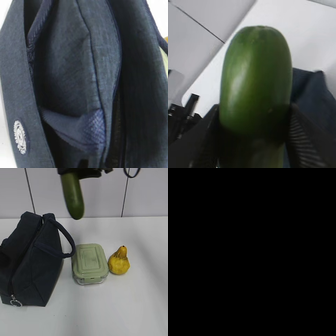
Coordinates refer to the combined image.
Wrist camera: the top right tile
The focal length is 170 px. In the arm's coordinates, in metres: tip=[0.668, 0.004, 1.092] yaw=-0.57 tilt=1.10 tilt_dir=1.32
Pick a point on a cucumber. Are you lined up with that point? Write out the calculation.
Cucumber: pixel (256, 80)
Going straight down, the gripper lands at: (253, 113)
Gap right in the image ≈ 0.024 m
Gap up in the image ≈ -0.001 m
Image right, in the arm's axes = (cos(yaw), sin(yaw)) = (cos(-0.57), sin(-0.57)) = (0.842, -0.540)
Image up, in the arm's axes = (-sin(yaw), cos(yaw)) = (0.540, 0.842)
Move = gap right * image right + gap up * image up = 0.024 * (0.842, -0.540) + (-0.001) * (0.540, 0.842) = (0.020, -0.014) m
New position = tip + move = (0.668, 0.004) + (0.020, -0.014) = (0.688, -0.010) m
Length of the move = sqrt(0.020^2 + (-0.014)^2) = 0.024 m
Lined up (within 0.02 m)? 0.024 >= 0.02, so no
